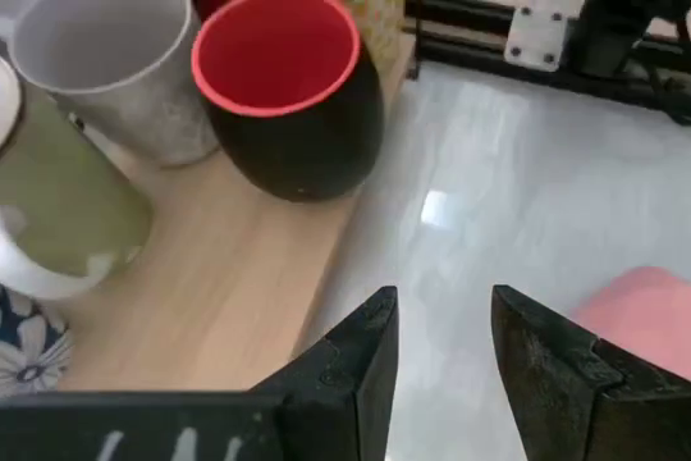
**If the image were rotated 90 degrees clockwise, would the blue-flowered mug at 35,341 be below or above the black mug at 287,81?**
above

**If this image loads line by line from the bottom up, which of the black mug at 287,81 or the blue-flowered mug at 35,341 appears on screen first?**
the blue-flowered mug

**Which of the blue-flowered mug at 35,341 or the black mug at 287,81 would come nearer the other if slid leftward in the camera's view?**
the black mug

